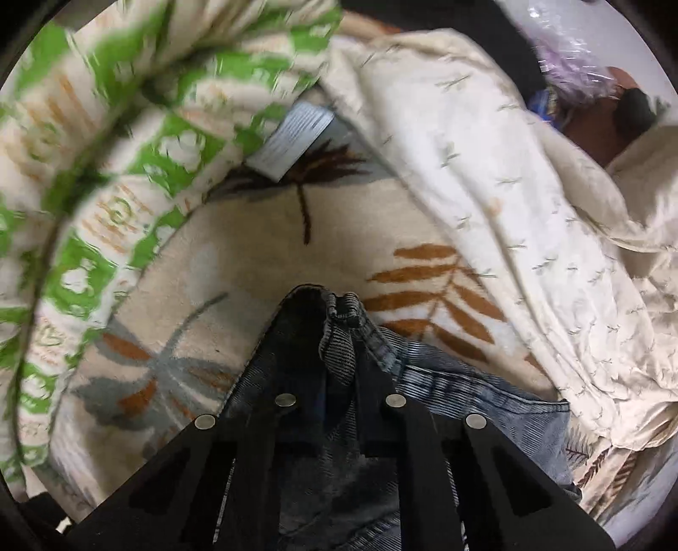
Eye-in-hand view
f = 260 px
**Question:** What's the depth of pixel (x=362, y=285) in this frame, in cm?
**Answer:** In camera coordinates, pixel (x=362, y=285) has a depth of 16.7 cm.

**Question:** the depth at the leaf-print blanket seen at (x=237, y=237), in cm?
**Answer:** In camera coordinates, the leaf-print blanket seen at (x=237, y=237) has a depth of 15.9 cm.

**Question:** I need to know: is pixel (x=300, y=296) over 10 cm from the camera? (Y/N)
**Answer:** Y

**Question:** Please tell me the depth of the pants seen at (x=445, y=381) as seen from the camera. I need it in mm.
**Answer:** From the lens, the pants seen at (x=445, y=381) is about 142 mm away.

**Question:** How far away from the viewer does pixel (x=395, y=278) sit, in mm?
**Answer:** Seen from the camera, pixel (x=395, y=278) lies at a depth of 171 mm.

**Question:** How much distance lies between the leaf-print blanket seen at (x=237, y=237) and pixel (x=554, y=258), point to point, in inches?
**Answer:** Measured point to point, the leaf-print blanket seen at (x=237, y=237) and pixel (x=554, y=258) are 9.9 in apart.

